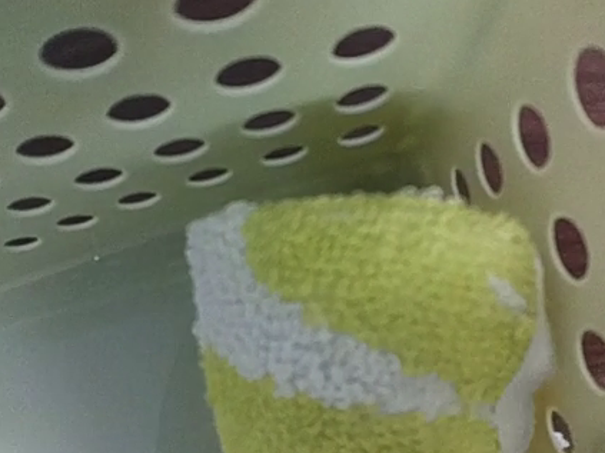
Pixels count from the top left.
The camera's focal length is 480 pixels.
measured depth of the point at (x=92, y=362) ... 0.107 meters
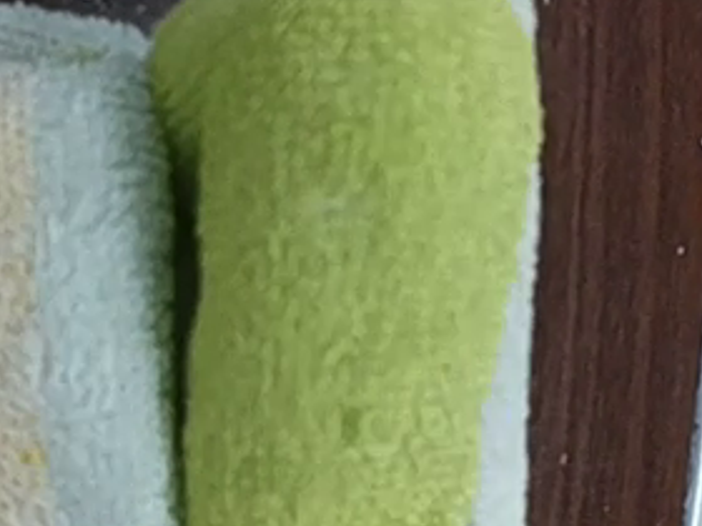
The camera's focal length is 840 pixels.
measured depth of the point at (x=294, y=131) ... 0.062 meters
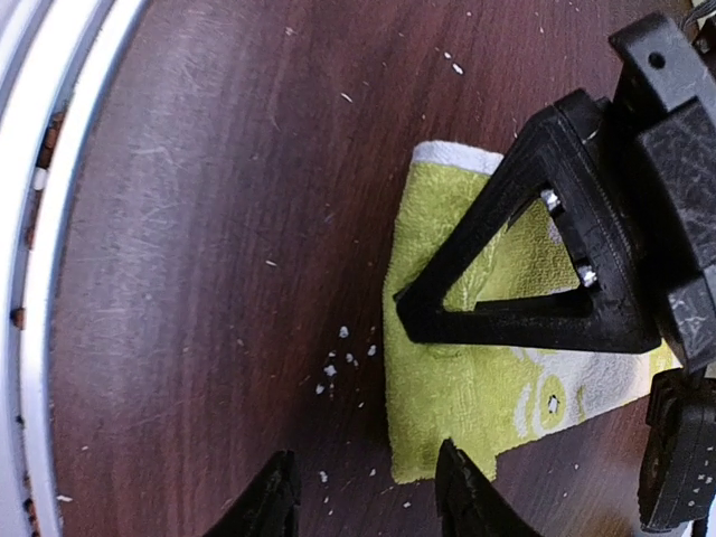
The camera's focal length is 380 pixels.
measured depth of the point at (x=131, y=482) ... 0.113 meters
